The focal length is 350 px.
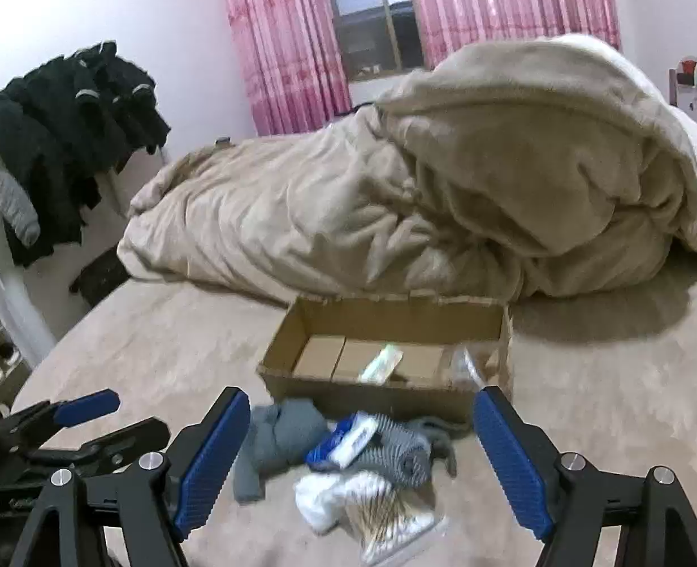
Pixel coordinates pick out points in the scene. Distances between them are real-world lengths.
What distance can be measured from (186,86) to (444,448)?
279.9 centimetres

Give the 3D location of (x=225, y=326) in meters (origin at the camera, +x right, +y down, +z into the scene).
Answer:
(-0.201, 0.068, 0.543)

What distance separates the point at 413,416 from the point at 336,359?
134 millimetres

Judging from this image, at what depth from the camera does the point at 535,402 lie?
312mm

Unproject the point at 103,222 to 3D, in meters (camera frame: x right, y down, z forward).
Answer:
(-1.395, -0.357, 1.604)

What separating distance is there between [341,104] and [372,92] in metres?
0.275

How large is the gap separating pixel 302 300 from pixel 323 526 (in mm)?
271

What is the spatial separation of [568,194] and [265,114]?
3001 millimetres

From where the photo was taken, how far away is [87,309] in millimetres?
1574

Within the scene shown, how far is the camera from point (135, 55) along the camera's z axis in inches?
64.36

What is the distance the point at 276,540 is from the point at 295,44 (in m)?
3.032

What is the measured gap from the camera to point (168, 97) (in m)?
1.991

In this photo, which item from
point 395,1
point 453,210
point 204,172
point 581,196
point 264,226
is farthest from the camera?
point 395,1

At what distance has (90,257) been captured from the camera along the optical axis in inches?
62.46

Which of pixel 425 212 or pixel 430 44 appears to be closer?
pixel 425 212

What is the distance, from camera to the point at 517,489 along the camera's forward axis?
0.073 metres

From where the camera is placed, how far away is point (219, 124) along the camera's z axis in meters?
2.502

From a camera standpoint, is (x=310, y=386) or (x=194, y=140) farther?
(x=194, y=140)

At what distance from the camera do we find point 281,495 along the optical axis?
0.282 m

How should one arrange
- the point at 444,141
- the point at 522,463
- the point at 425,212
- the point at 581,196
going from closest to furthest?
the point at 522,463 < the point at 581,196 < the point at 444,141 < the point at 425,212

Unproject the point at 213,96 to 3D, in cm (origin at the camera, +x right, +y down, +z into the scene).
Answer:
(-110.4, -152.7, 240.2)

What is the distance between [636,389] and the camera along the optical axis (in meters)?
0.277
